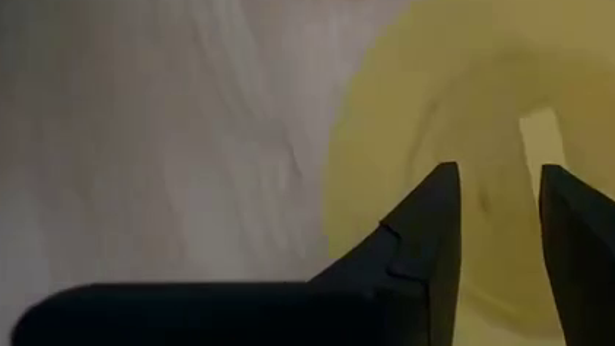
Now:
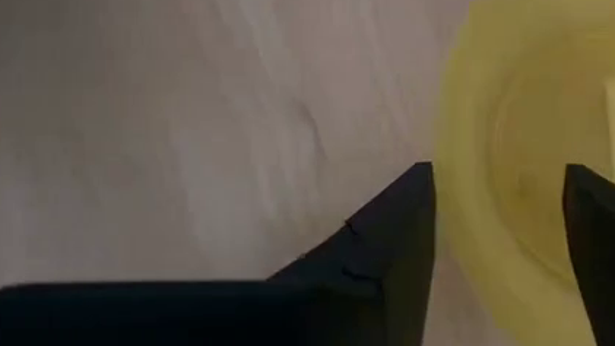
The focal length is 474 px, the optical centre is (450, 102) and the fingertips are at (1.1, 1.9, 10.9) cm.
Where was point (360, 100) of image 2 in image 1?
[331, 126]
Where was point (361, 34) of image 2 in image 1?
[331, 65]
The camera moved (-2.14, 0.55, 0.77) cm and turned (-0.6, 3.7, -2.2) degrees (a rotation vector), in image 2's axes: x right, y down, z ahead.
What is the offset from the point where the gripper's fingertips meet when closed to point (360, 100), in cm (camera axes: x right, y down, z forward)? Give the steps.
In image 1: (331, 126)
Lens distortion: small
Corrected for the turn = (331, 126) rotated by (0.6, -3.7, 2.2) degrees = (297, 116)
Disparity in x = 297 - 360 = -63 px
Pixels from centre = 297 - 450 = -153 px
Depth = (focal length · move right - pixels from centre · move ahead) / disparity = (474 · (-2.14) - (-153) · 0.77) / (-63) = (-1014.36 - (-117.81)) / (-63) = -896.55 / (-63) = 14.2 cm
Right of the camera = (x - centre x) · depth / focal length = (360 - 450) · 14.2 / 474 = -2.7 cm
Down from the camera = (y - centre y) · depth / focal length = (100 - 102) · 14.2 / 474 = -0.1 cm
From the fingertips = (right, down, depth) - fingertips = (-2.7, -0.1, 14.2) - (1.1, 1.9, 10.9) = (-3.8, -2.0, 3.3) cm
Between the fingers? no
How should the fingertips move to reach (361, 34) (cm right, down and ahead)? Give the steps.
In image 1: (331, 65)
Lens distortion: small
Corrected for the turn = (331, 65) rotated by (0.6, -3.7, 2.2) degrees = (299, 54)
Disparity in x = 299 - 361 = -62 px
Pixels from centre = 299 - 450 = -151 px
Depth = (focal length · move right - pixels from centre · move ahead) / disparity = (474 · (-2.14) - (-151) · 0.77) / (-62) = (-1014.36 - (-116.27)) / (-62) = -898.09 / (-62) = 14.5 cm
Right of the camera = (x - centre x) · depth / focal length = (361 - 450) · 14.5 / 474 = -2.7 cm
Down from the camera = (y - centre y) · depth / focal length = (34 - 102) · 14.5 / 474 = -2.1 cm
From the fingertips = (right, down, depth) - fingertips = (-2.7, -2.1, 14.5) - (1.1, 1.9, 10.9) = (-3.8, -4.0, 3.6) cm
Between the fingers? no
